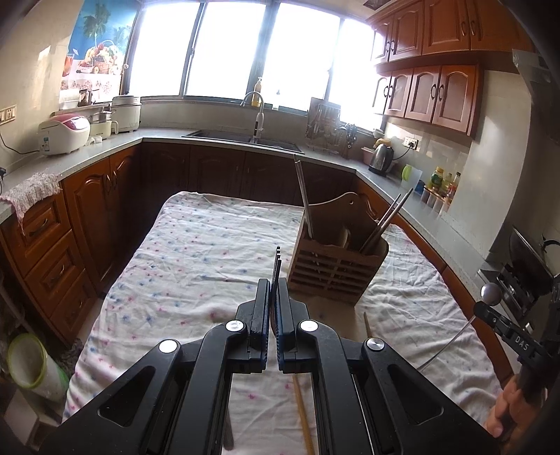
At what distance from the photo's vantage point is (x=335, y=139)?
5.078 feet

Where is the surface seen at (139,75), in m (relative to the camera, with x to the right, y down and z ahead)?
(-1.294, -1.540, 1.439)

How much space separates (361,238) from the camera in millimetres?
359

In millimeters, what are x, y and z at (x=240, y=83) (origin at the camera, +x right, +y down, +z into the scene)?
(-263, -1316, 1618)

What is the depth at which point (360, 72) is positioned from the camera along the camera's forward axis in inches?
60.02

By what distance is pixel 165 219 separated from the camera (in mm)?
490

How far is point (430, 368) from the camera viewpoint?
24.2 cm

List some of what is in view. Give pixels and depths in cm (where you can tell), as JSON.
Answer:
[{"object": "metal fork", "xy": [278, 265]}, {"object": "grey counter", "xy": [90, 154], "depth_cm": 74.8}, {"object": "white dotted cloth", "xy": [196, 265], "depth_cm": 38.4}, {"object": "wooden utensil holder", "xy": [336, 269], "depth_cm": 33.4}, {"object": "sink", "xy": [241, 137]}, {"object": "green bin", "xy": [26, 367]}]

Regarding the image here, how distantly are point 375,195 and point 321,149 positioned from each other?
0.748 m

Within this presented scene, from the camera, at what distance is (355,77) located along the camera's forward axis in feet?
5.122

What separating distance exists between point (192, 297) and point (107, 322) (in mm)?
150

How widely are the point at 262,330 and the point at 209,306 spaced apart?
263 millimetres

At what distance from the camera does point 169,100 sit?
1.526 m

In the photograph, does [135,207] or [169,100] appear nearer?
[135,207]

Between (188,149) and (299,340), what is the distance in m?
1.345

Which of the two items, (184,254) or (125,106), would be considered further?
(125,106)

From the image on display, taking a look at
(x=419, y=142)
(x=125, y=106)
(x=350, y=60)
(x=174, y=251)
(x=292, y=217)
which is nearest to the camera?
(x=174, y=251)

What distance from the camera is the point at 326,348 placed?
2.56 inches
